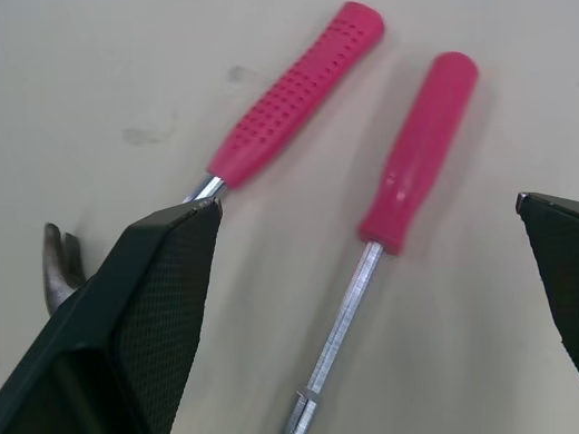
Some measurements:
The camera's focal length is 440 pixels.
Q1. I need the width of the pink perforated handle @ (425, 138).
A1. Around 18 mm.

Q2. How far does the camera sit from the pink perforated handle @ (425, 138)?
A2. Around 158 mm.

